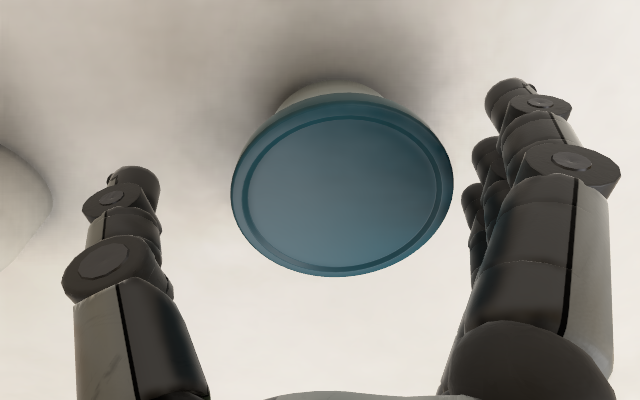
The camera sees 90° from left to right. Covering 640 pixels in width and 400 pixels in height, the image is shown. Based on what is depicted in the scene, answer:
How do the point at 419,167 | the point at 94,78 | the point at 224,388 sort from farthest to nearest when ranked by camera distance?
the point at 224,388 → the point at 94,78 → the point at 419,167

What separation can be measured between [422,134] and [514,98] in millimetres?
30

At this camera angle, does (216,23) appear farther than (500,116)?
Yes

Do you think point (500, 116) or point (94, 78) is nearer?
point (500, 116)

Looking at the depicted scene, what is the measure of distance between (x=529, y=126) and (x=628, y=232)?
0.742 ft

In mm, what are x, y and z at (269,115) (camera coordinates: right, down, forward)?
(-27, -44, 168)

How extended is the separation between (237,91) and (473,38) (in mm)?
115

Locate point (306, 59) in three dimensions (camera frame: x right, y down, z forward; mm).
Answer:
(-6, -67, 151)

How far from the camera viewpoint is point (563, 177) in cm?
6.4

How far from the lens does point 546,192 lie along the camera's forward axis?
6.2 centimetres

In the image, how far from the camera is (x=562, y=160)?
6.9cm

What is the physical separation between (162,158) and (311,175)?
10.3cm

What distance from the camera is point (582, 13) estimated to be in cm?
14.2

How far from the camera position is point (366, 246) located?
0.506ft

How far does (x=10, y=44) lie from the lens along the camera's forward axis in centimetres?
14.3

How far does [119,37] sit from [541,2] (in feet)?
0.614

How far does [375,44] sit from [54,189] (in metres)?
0.203

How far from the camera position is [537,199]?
6.2cm

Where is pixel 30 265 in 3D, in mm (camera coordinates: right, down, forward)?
(-213, 48, 234)

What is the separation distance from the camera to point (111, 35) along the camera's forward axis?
0.466 ft

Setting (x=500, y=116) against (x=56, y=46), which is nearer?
(x=500, y=116)

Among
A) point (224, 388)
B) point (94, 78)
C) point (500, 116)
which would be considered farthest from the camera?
point (224, 388)

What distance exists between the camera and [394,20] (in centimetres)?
14.2
